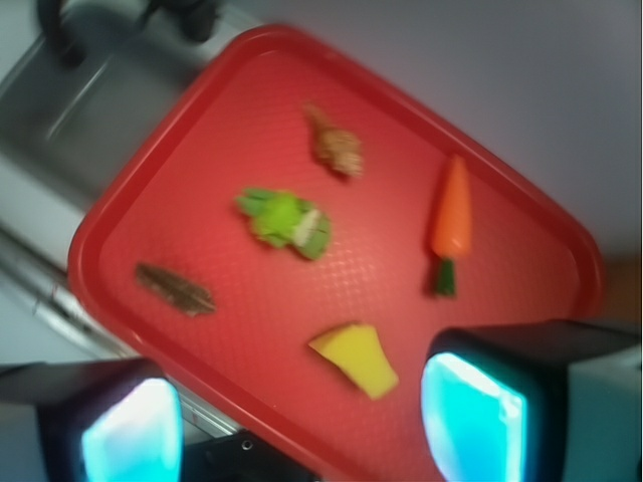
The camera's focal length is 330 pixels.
The wood chip located at column 176, row 290 — how long is it? Give it in mm. It comes to about 65 millimetres.
I'm trying to figure out if the tray located at column 531, row 301 or the wood chip located at column 176, row 290 is closer to the camera. Which? The wood chip is closest.
